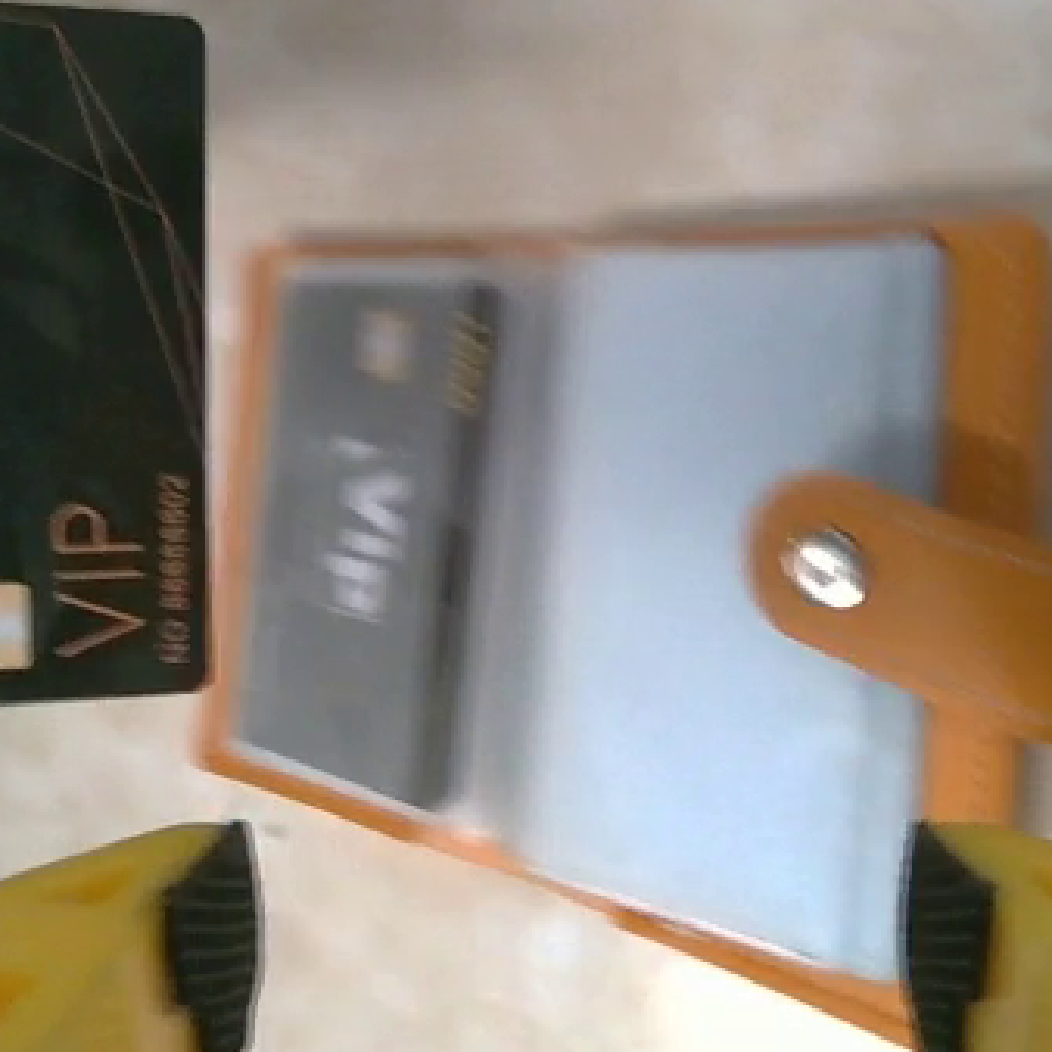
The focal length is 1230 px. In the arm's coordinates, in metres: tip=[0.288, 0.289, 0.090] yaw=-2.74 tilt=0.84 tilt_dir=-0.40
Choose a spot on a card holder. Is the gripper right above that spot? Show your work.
Card holder: pixel (608, 704)
Where the gripper would land: (938, 759)
Error right in the picture ≈ -0.051 m
Error up in the picture ≈ 0.003 m
Picture right, in the arm's axes = (cos(yaw), sin(yaw)) = (cos(-2.74), sin(-2.74)) = (-0.920, -0.391)
Picture up, in the arm's axes = (-sin(yaw), cos(yaw)) = (0.391, -0.920)
Move = error right * picture right + error up * picture up = -0.051 * (-0.920, -0.391) + 0.003 * (0.391, -0.920) = (0.048, 0.017) m
New position = tip + move = (0.288, 0.289) + (0.048, 0.017) = (0.336, 0.306) m
Length of the move = sqrt(0.048^2 + 0.017^2) = 0.051 m
Lined up (within 0.02 m)? 0.051 >= 0.02, so no
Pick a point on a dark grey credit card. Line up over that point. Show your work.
Dark grey credit card: pixel (384, 359)
Where the gripper would land: (938, 759)
Error right in the picture ≈ -0.097 m
Error up in the picture ≈ 0.060 m
Picture right, in the arm's axes = (cos(yaw), sin(yaw)) = (cos(-2.74), sin(-2.74)) = (-0.920, -0.391)
Picture up, in the arm's axes = (-sin(yaw), cos(yaw)) = (0.391, -0.920)
Move = error right * picture right + error up * picture up = -0.097 * (-0.920, -0.391) + 0.060 * (0.391, -0.920) = (0.113, -0.017) m
New position = tip + move = (0.288, 0.289) + (0.113, -0.017) = (0.401, 0.272) m
Length of the move = sqrt(0.113^2 + (-0.017)^2) = 0.114 m
Lined up before the move (within 0.02 m)? 0.114 >= 0.02, so no
